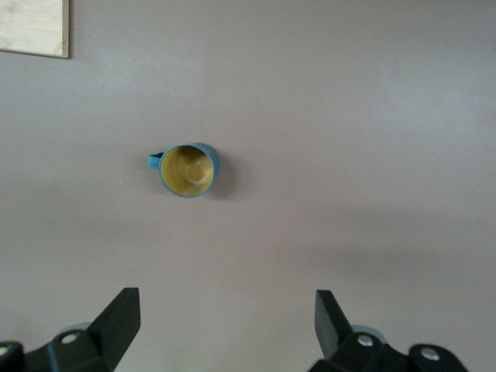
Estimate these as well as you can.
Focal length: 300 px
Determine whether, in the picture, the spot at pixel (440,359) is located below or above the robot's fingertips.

below

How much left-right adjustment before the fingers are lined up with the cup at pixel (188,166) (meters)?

0.095 meters left

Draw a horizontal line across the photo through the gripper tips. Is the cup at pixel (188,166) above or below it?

above

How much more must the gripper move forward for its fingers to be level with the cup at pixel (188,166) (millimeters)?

382 millimeters

